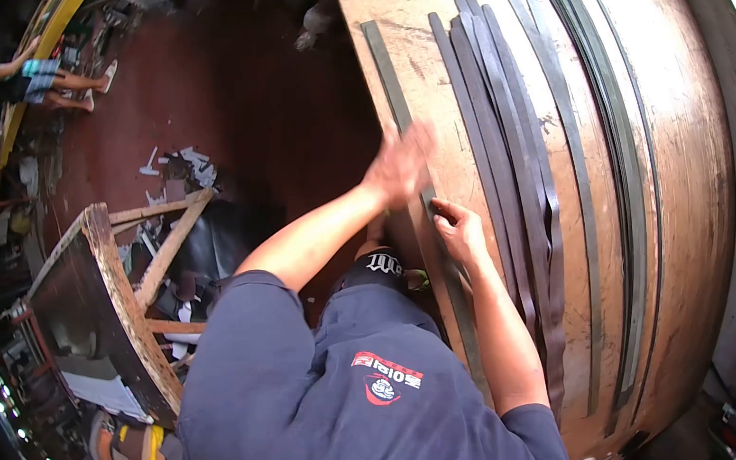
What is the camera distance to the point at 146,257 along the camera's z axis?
1.600 metres

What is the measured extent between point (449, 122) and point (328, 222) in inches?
11.41

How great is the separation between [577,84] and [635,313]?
0.665 m

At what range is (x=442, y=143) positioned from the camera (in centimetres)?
51.3

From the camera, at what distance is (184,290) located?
1.316m

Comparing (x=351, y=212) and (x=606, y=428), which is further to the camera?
(x=606, y=428)

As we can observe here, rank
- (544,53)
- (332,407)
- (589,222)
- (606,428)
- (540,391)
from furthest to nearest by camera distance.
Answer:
(606,428), (589,222), (544,53), (540,391), (332,407)

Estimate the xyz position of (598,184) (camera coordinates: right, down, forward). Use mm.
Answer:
(510, -103, 498)

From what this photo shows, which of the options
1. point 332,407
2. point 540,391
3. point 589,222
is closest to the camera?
point 332,407

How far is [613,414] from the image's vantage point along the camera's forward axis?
69.6 cm

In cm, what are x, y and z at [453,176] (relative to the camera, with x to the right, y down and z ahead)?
(15.8, -10.0, 52.2)

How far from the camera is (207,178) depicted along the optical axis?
1.440 metres

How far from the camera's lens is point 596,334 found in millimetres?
571

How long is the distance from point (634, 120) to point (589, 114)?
177 mm

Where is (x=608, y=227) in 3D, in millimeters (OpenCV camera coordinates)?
(562, -5, 517)

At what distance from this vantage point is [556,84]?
457 mm

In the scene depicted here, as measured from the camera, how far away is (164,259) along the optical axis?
935mm

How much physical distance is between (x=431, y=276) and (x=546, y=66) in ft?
1.673

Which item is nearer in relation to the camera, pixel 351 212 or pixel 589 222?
pixel 351 212

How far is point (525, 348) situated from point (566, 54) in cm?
60.4

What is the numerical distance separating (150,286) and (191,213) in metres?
0.432

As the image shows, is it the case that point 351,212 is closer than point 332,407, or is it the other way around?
point 332,407

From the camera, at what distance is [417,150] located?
46.9 centimetres
